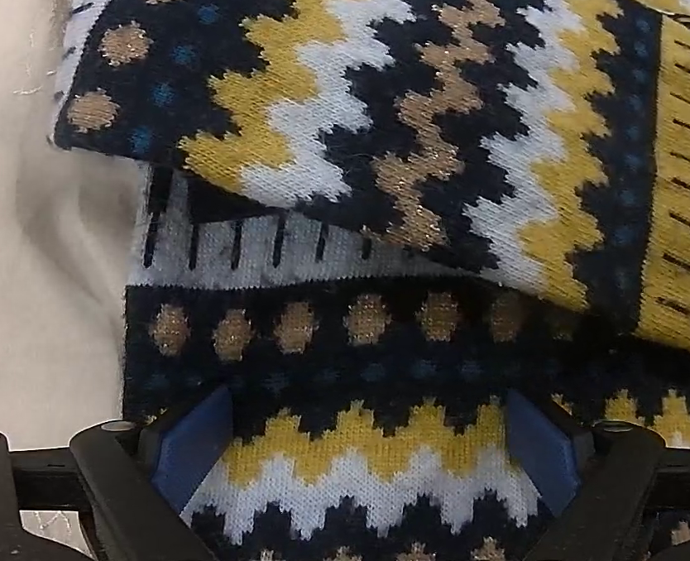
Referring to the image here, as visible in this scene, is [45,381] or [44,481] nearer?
[44,481]

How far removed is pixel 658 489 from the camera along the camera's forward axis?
0.085 meters

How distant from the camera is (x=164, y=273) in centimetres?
13.1

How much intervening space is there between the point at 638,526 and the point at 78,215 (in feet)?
0.427

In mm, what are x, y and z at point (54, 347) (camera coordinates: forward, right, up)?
(129, -65, -15)

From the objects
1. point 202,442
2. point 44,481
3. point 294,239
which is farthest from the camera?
point 294,239

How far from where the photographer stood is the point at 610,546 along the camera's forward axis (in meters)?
0.067

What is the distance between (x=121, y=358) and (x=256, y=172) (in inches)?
1.99

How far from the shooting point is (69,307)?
13.2cm

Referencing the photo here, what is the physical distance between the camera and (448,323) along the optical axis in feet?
0.452

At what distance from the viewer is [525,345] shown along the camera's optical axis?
5.47 inches

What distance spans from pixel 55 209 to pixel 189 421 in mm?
64

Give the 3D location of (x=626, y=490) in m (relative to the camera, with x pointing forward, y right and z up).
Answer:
(0.078, 0.040, -0.030)

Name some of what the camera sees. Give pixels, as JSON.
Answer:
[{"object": "knitted sweater", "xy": [460, 99]}]

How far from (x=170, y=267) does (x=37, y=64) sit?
7.2 cm

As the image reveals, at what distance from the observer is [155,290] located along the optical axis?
13.0 cm

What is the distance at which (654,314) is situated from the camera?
0.445ft
